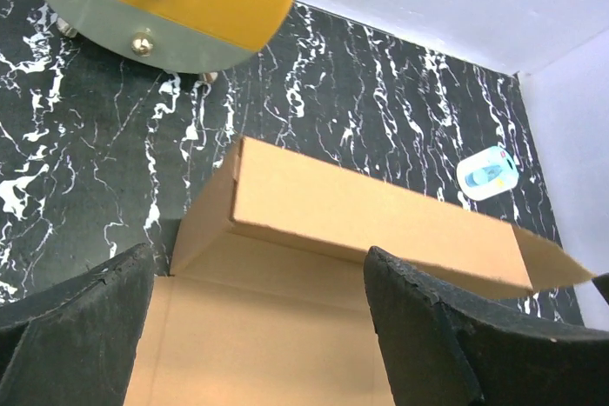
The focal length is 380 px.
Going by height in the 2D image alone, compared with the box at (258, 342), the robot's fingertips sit higher.
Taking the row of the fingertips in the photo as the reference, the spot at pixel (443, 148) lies above it.
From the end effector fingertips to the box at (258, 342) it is 28 cm.
